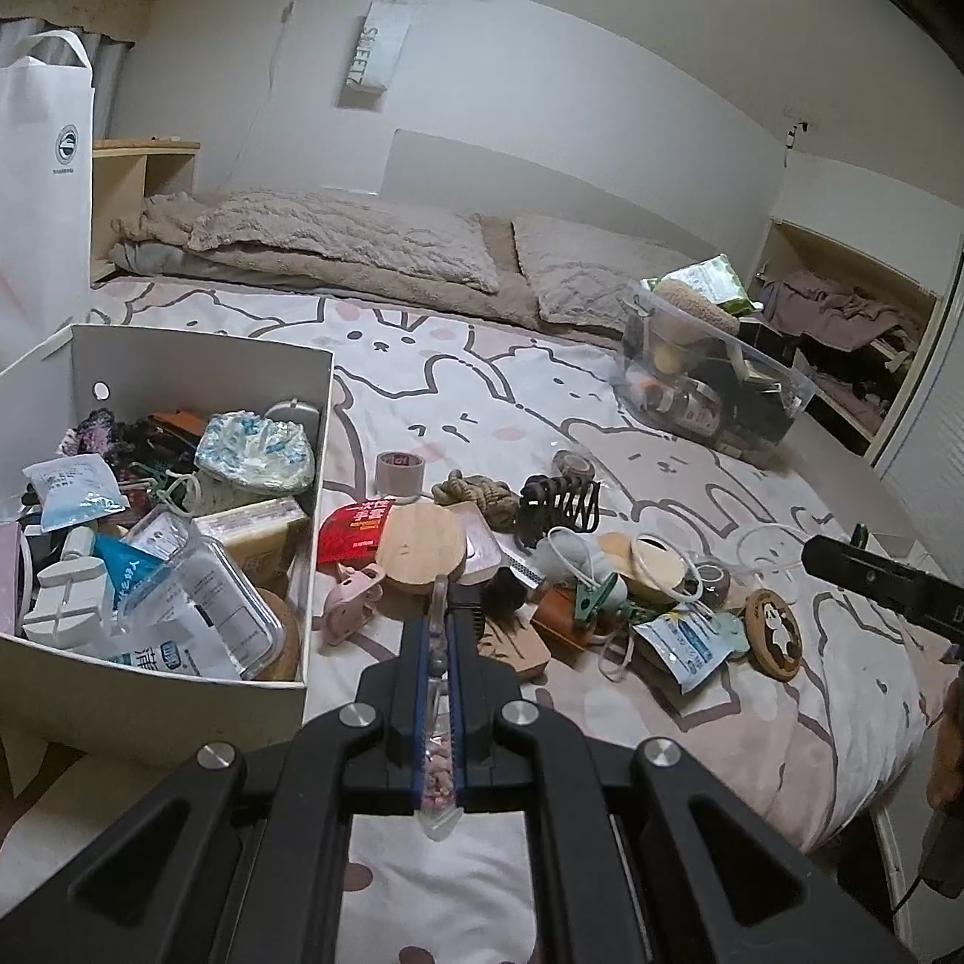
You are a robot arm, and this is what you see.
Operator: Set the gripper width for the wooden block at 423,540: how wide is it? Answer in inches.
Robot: 2.4 in or so.
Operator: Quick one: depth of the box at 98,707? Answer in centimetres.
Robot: 12.9 cm, roughly.
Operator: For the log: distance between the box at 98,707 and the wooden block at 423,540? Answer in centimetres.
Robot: Roughly 23.3 cm in a straight line.
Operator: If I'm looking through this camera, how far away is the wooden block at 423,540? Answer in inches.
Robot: Roughly 12.6 in.
